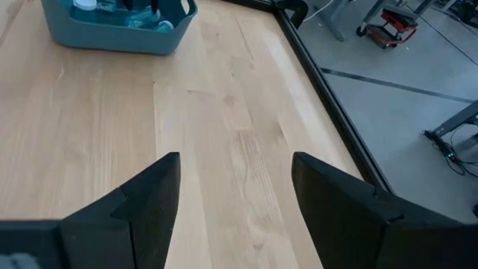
Question: From which side should air be blown at the teal bin at (98,31) to move it toward the photo's middle, left or right?
[A] left
[B] right
Answer: A

Question: Does the teal bin at (98,31) come before or after the image centre in a right-to-left scan?
[A] before
[B] after
Answer: B

Question: Would a small pan to the right move the bottle at (144,17) closer to the edge of the picture?
[A] no
[B] yes
Answer: B

